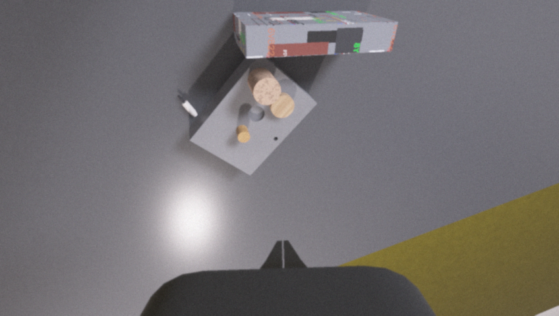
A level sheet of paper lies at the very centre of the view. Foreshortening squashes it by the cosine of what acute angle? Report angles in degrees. 36°
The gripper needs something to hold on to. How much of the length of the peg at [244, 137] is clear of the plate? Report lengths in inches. 1 inch
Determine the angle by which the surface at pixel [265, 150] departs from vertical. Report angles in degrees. 90°
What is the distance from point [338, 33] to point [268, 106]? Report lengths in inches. 6 inches
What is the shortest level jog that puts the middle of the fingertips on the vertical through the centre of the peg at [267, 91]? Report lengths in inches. 2 inches
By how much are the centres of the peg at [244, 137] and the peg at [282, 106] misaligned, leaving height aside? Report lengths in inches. 3 inches
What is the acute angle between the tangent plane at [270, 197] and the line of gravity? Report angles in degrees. 90°
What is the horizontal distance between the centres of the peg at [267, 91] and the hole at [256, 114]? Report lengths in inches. 2 inches
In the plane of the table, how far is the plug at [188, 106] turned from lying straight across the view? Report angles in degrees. 60°
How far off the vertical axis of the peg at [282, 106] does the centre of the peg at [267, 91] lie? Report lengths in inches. 2 inches
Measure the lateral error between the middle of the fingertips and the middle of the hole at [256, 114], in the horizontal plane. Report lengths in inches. 3 inches
